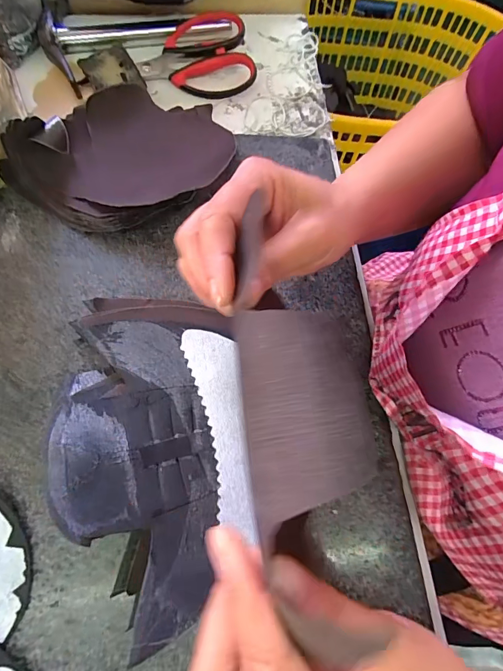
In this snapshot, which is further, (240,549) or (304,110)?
(304,110)

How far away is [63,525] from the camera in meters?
0.213

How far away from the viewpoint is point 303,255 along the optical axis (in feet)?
0.713

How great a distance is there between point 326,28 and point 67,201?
0.834 meters

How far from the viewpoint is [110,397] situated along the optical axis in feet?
0.886

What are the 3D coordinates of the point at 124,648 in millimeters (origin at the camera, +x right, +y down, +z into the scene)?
(-80, 196, 252)

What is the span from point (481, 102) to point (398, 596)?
0.349m

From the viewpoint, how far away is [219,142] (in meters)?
0.363

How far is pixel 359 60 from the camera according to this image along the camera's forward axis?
0.914m

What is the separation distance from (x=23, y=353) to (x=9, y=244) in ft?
0.330

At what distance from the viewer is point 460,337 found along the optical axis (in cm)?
23.3

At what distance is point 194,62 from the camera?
16.31 inches

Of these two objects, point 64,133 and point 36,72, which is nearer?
point 64,133

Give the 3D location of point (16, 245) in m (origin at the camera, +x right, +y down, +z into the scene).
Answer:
(-0.203, -0.078, 0.327)

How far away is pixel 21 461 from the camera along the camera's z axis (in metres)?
0.279

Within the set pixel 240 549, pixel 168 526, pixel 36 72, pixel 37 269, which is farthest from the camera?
pixel 36 72

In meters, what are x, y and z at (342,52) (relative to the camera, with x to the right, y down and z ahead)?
(0.210, -0.662, 0.896)

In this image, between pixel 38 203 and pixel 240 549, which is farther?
pixel 38 203

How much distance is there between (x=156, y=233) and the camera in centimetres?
34.4

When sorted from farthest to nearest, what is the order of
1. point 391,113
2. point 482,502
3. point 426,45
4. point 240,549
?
point 391,113 → point 426,45 → point 482,502 → point 240,549

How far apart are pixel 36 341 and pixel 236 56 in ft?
1.194

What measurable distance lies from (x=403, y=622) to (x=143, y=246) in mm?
304

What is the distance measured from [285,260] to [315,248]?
19mm
